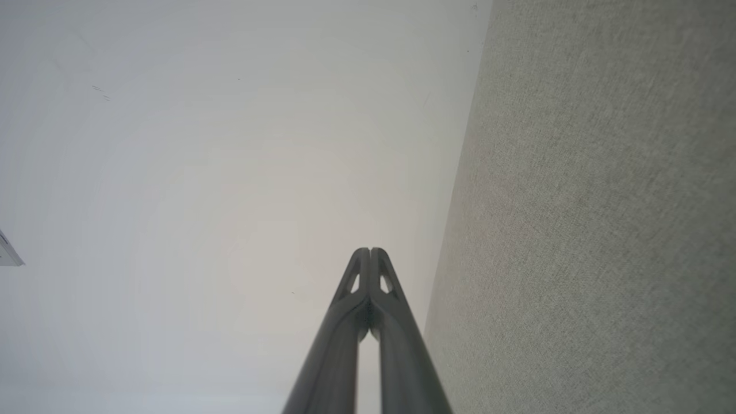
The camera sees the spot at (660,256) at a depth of 11.7 centimeters.
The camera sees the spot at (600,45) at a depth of 14.8 centimeters.
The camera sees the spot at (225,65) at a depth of 46.7 centimeters.
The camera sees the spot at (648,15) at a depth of 12.0 centimeters.
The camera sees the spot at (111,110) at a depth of 47.4 centimeters.
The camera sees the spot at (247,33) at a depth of 45.4 centimeters.
